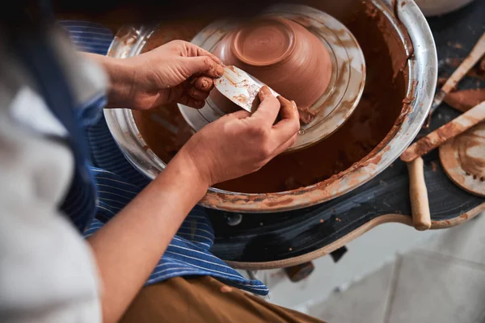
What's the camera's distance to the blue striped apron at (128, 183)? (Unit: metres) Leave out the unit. 0.736
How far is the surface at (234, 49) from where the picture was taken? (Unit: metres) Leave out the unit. 0.779
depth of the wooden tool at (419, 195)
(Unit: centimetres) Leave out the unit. 77.1
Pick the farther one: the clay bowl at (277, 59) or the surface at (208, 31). surface at (208, 31)
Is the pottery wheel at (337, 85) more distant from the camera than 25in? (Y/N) Y
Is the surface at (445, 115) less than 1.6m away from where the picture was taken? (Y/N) Y
